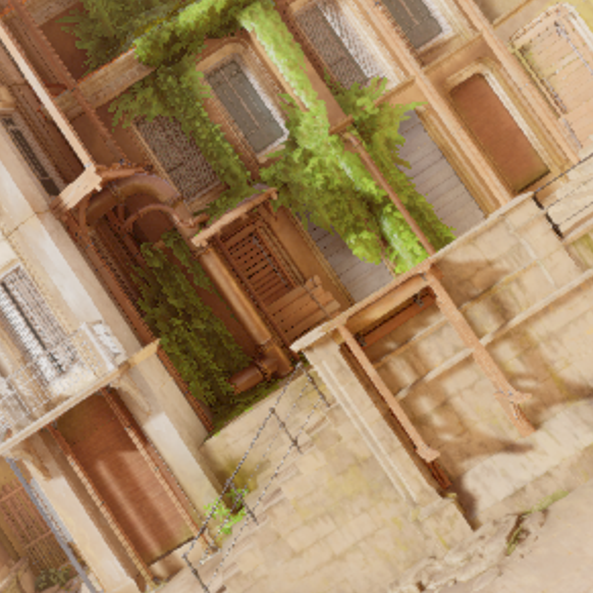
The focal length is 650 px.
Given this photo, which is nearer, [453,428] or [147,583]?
[453,428]

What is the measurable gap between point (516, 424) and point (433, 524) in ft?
7.75

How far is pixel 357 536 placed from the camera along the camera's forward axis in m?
12.1

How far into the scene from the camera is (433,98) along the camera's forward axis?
708 inches

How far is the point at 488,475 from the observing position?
12406 mm

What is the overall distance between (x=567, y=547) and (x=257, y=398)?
22.5 ft

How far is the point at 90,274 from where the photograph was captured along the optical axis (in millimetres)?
14365

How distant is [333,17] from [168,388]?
36.5ft

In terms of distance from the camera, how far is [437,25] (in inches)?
745

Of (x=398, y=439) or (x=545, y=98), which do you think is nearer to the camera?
(x=398, y=439)

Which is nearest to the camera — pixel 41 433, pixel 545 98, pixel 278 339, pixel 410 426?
pixel 410 426

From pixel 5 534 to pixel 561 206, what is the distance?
1798 centimetres

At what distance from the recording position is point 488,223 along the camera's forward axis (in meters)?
12.6

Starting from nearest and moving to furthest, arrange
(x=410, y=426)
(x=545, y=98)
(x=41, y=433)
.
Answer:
1. (x=410, y=426)
2. (x=41, y=433)
3. (x=545, y=98)

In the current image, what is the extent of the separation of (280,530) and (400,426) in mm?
2872

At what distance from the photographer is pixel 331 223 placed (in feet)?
56.4

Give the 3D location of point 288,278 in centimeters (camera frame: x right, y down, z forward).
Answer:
(-33, -47, 1716)

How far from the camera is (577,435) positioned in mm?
12471

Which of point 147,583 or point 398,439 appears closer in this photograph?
point 398,439

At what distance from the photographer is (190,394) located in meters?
14.9

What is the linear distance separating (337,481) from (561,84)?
41.0 ft

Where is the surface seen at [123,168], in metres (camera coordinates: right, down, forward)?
(-4.23, -3.11, 15.29)

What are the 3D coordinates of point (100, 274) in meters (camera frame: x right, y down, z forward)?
(-4.61, -0.52, 14.67)
